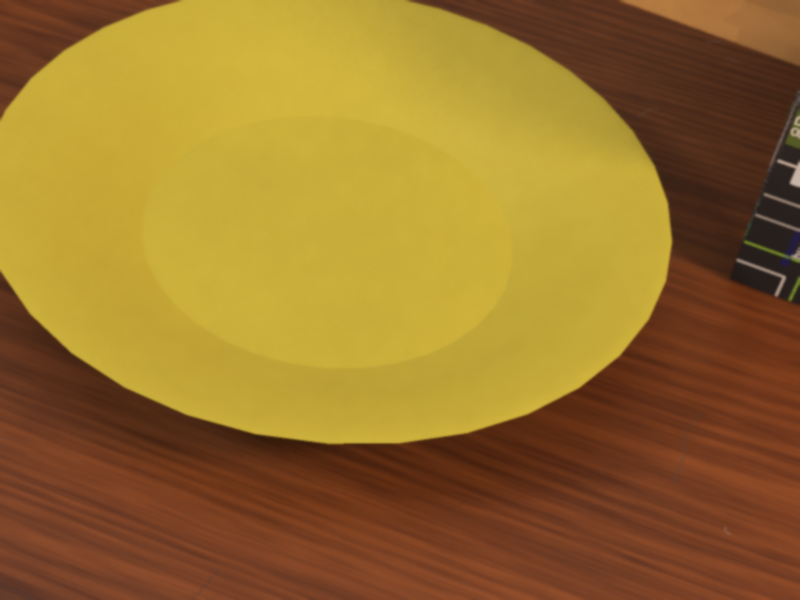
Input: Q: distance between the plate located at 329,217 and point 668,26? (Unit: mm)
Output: 159
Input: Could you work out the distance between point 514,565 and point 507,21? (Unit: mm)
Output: 210
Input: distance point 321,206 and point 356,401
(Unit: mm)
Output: 76
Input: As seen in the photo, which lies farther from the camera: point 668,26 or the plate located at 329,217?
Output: point 668,26
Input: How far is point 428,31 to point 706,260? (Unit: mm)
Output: 105
